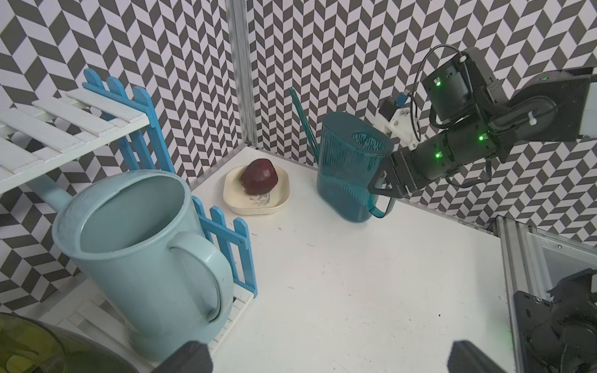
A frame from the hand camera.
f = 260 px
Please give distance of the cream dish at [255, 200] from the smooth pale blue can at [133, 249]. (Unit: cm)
38.2 cm
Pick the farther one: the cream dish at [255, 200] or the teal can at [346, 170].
The cream dish
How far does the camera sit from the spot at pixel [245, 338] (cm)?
38.4 cm
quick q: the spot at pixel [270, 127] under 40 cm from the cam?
No
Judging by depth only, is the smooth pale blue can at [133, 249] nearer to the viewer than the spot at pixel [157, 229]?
Yes
